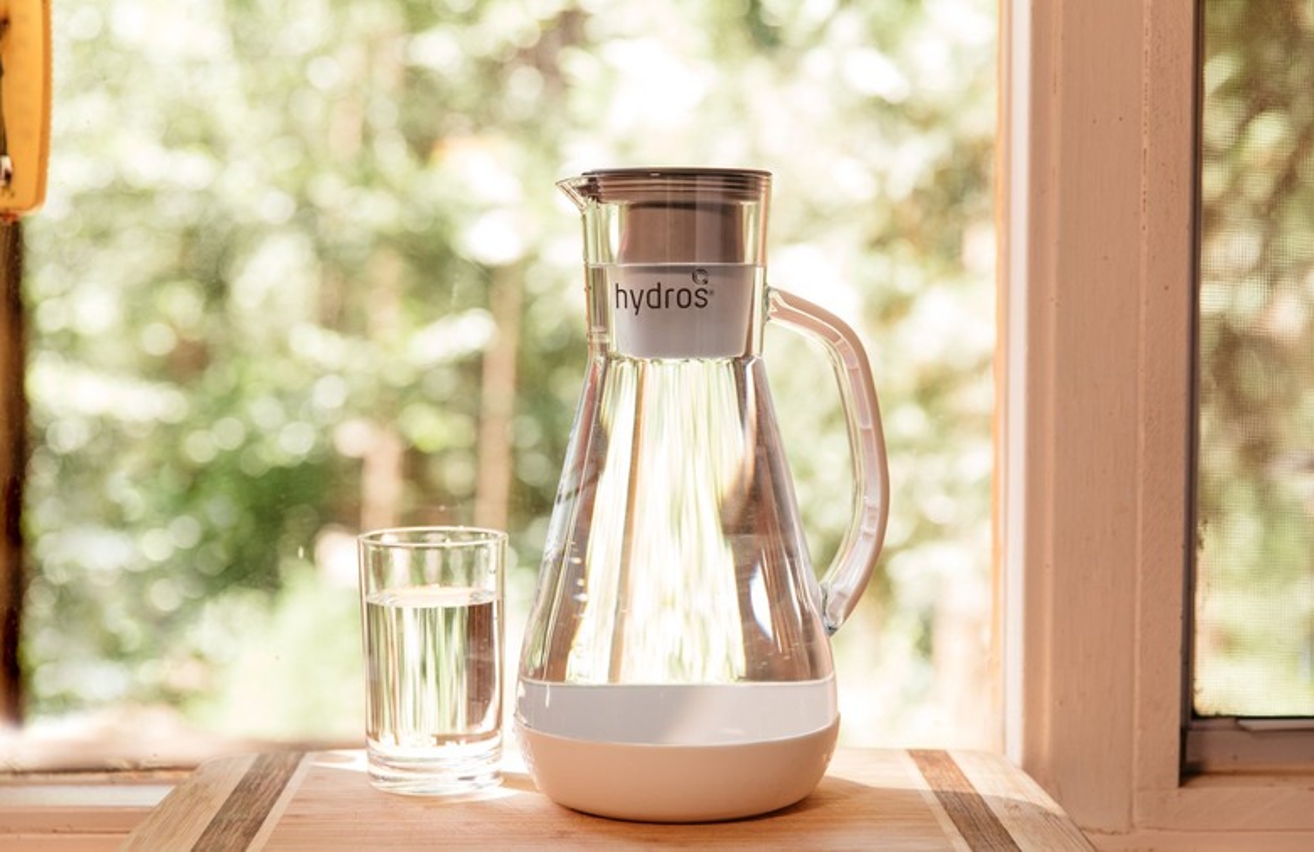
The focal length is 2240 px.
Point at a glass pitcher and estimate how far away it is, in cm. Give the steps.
Location: (688, 522)
Opposite edges: (683, 820), (698, 169)
Span in pixels = sqrt((698 - 683)^2 + (820 - 169)^2) = 651 px
True span: about 27.6 cm
Depth = focal length * true span / span in pixels = 2240 * 27.6 / 651 = 95.0 cm
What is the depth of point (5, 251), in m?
1.154
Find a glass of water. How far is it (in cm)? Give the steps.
Location: (432, 655)
Opposite edges: (432, 527), (435, 793)
Span in pixels = sqrt((435 - 432)^2 + (793 - 527)^2) = 266 px
True span: about 11.9 cm
Depth = focal length * true span / span in pixels = 2240 * 11.9 / 266 = 100.2 cm
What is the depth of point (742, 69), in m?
1.156
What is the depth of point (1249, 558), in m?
1.136
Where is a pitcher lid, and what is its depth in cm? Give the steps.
Location: (667, 184)
Opposite edges: (558, 186), (770, 182)
Span in pixels = sqrt((770 - 558)^2 + (186 - 182)^2) = 212 px
True span: about 8.9 cm
Depth = focal length * true span / span in pixels = 2240 * 8.9 / 212 = 94.0 cm
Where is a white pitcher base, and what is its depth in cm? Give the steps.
Location: (678, 777)
Opposite edges: (533, 777), (822, 773)
Span in pixels = sqrt((822 - 533)^2 + (777 - 773)^2) = 289 px
True span: about 12.0 cm
Depth = focal length * true span / span in pixels = 2240 * 12.0 / 289 = 93.0 cm
